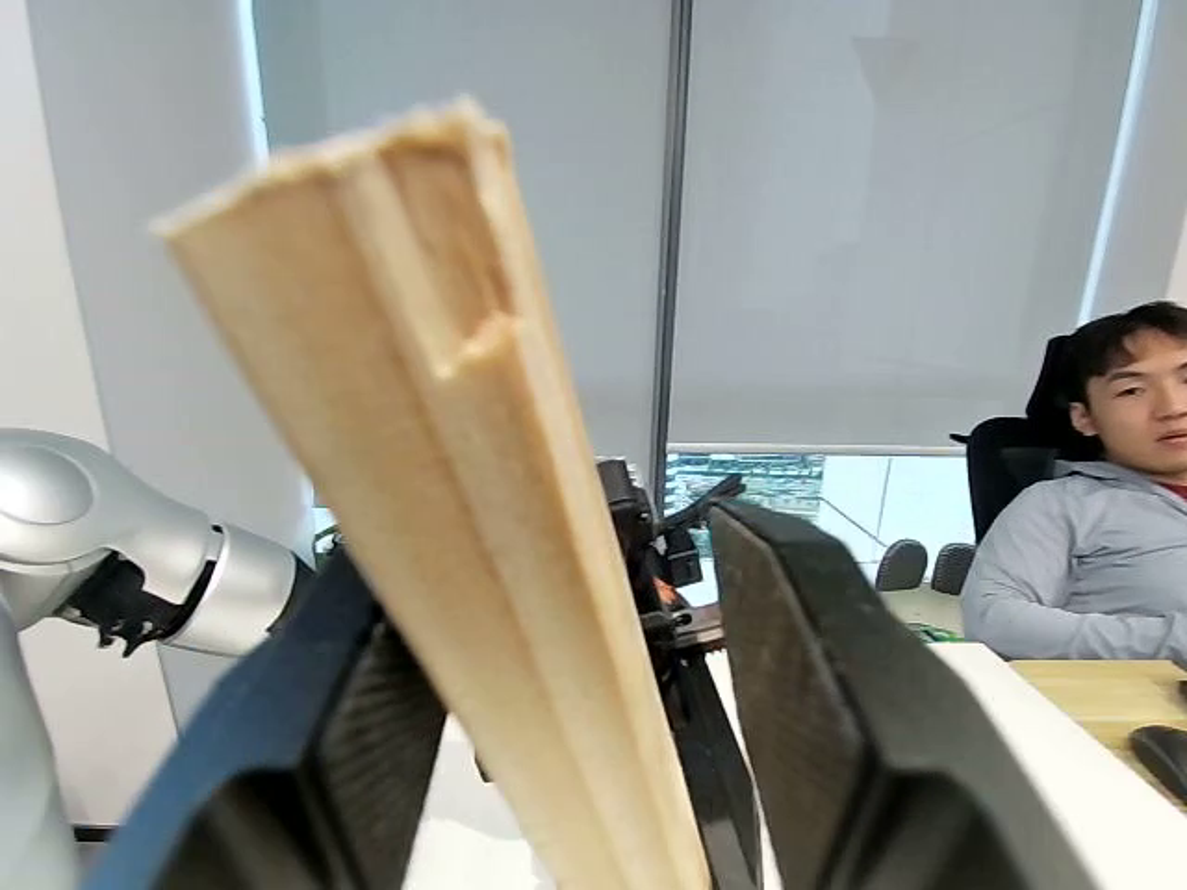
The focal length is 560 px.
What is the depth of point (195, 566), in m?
0.30
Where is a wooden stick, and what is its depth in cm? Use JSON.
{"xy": [421, 440], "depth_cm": 5.5}
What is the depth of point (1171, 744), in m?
0.52
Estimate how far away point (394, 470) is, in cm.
5.6
